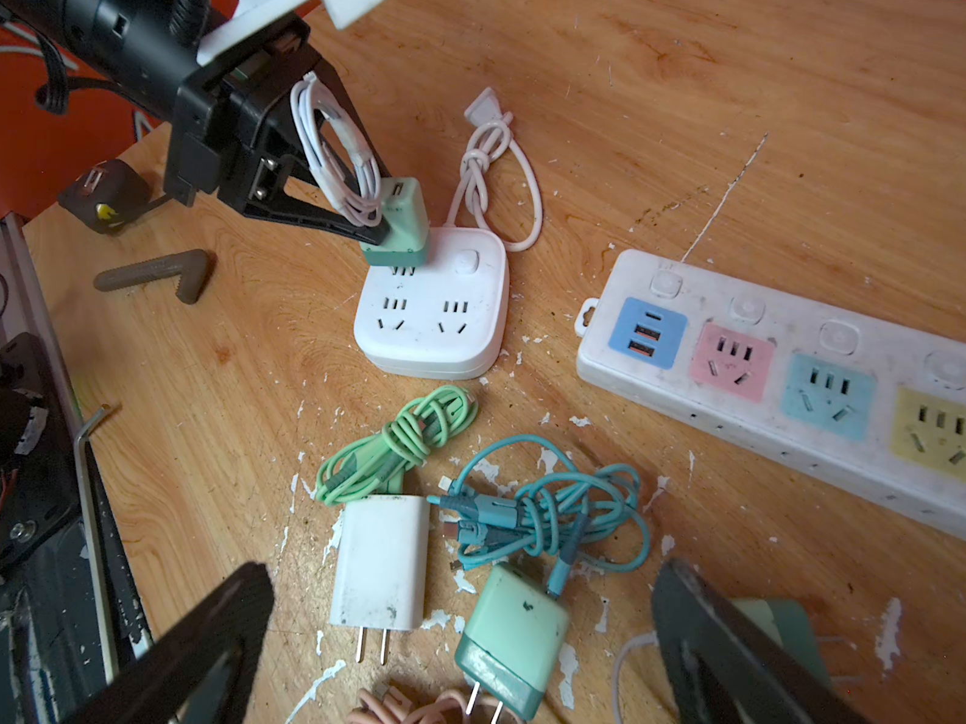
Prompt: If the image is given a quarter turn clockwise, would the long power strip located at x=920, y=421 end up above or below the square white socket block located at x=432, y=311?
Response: below

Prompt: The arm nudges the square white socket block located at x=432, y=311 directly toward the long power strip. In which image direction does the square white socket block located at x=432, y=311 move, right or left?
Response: right

